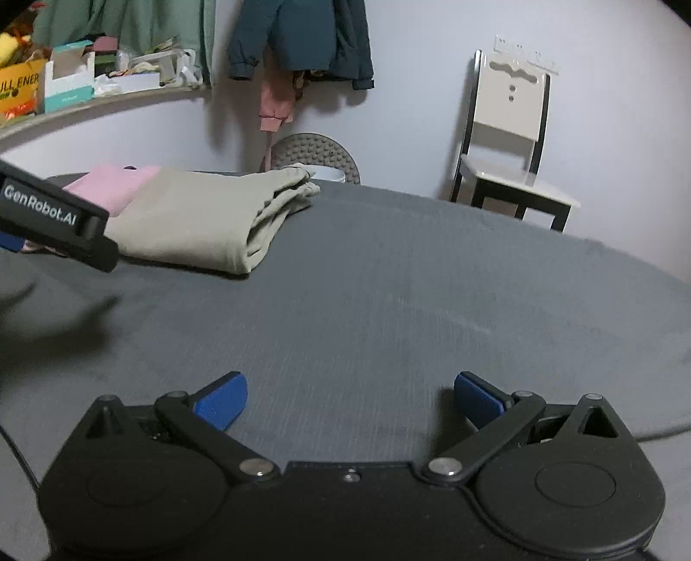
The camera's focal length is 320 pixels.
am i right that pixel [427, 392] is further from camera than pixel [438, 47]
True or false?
False.
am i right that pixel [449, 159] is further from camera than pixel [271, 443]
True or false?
True.
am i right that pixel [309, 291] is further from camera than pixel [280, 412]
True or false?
True.
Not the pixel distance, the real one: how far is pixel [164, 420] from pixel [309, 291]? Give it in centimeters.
Approx. 15.1 centimetres.
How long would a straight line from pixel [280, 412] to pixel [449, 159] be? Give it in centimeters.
Approx. 146.6 centimetres.
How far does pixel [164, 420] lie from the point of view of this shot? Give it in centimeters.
Approx. 7.4 centimetres.
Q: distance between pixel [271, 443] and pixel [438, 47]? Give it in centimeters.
Approx. 152.6 centimetres.
